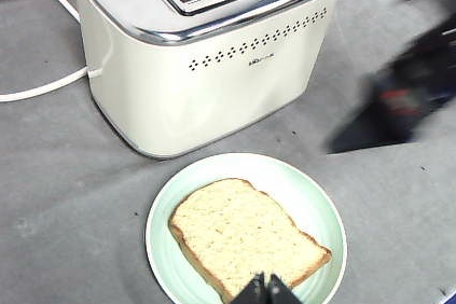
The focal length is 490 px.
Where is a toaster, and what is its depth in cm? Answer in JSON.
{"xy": [188, 94], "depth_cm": 45.3}
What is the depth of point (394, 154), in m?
0.606
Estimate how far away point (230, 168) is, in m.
0.528
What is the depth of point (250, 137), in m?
0.580
